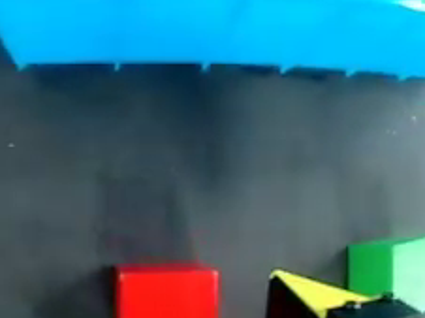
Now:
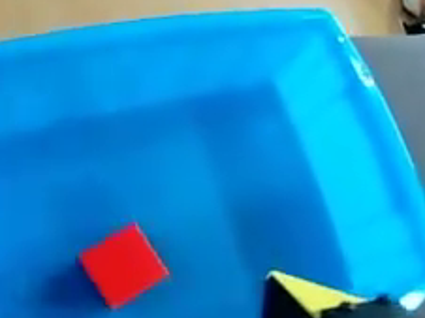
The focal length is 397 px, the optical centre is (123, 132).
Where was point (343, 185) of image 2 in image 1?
out of view
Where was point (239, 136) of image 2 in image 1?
out of view
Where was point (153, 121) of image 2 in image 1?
out of view
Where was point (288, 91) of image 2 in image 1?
out of view
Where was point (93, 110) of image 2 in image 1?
out of view
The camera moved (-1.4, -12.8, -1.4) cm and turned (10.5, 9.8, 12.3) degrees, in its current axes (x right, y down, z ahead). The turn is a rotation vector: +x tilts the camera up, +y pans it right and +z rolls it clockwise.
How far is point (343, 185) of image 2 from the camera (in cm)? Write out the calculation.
In image 1: out of view, so can't triangulate
Depth by eye ≈ 21.1 cm
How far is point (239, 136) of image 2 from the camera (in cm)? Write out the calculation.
In image 1: out of view, so can't triangulate
Depth by eye ≈ 23.7 cm
